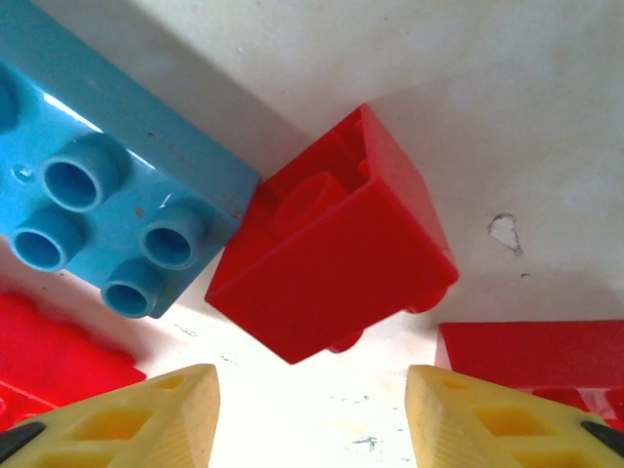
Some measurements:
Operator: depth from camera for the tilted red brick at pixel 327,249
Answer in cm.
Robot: I'd say 4.9 centimeters.
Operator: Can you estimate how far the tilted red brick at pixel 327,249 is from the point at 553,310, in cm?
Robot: ~7.5 centimeters
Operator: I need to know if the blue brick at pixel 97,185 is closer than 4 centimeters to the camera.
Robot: nope
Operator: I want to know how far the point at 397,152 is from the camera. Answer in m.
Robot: Estimated at 0.067 meters.
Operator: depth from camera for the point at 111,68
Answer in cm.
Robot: The camera is 6.7 centimeters from the point at 111,68.
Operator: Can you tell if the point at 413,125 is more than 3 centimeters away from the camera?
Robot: yep
